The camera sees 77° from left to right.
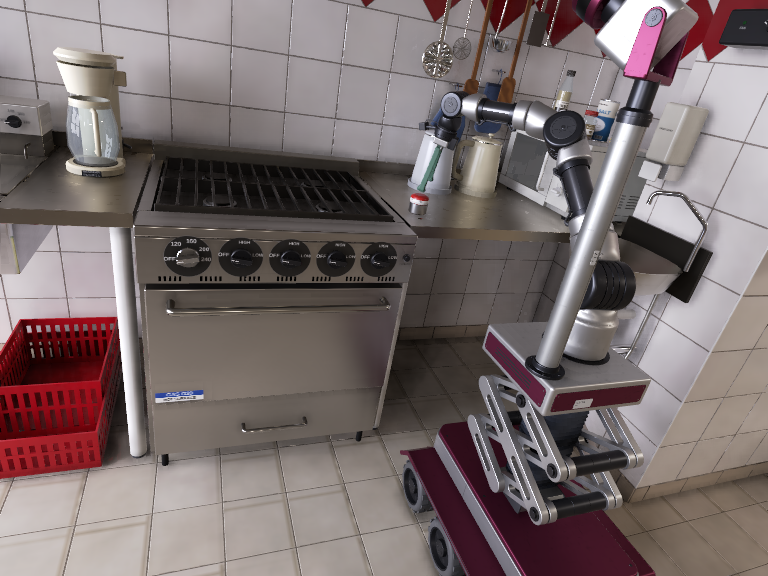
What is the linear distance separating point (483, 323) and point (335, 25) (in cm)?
166.0

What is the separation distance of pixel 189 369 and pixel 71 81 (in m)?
0.850

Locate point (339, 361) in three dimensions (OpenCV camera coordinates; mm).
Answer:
(-143, 236, 1543)

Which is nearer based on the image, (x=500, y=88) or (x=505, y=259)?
(x=500, y=88)

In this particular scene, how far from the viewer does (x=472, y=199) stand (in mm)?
1914

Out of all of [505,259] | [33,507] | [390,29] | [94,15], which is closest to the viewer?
[33,507]

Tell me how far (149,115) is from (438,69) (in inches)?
43.97

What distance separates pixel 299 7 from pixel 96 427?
156.4cm

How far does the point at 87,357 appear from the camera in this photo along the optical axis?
1.979 metres

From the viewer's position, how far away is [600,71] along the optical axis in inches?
86.23

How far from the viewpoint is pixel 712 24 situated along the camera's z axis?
148.0 cm

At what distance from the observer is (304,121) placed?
1878 mm

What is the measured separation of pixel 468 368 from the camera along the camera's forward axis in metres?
2.419

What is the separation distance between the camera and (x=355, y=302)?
1457 mm

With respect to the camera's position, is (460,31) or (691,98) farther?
(460,31)

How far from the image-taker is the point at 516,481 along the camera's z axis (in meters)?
1.244

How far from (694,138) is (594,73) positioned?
840 millimetres

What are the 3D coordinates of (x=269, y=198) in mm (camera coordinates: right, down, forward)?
(-380, -297, 1592)

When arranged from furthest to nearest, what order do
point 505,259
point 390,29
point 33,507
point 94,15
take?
1. point 505,259
2. point 390,29
3. point 94,15
4. point 33,507

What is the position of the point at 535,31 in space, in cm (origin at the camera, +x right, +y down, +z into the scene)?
(61.0, -103.3, 193.3)

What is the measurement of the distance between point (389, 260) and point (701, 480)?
1.568 metres

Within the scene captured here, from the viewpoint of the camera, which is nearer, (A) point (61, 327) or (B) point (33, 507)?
(B) point (33, 507)

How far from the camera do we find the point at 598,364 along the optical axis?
3.784 feet
